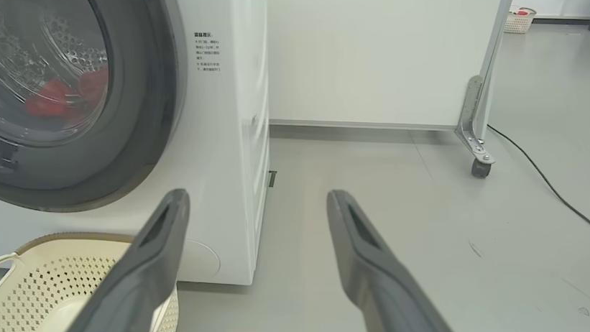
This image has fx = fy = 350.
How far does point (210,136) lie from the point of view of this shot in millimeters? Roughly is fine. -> Looks like 438 mm.
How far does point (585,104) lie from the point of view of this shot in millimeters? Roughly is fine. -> Looks like 1423 mm.
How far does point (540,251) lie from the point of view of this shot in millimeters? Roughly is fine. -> Looks like 762 mm.
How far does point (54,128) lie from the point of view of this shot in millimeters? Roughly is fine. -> Looks like 458 mm.
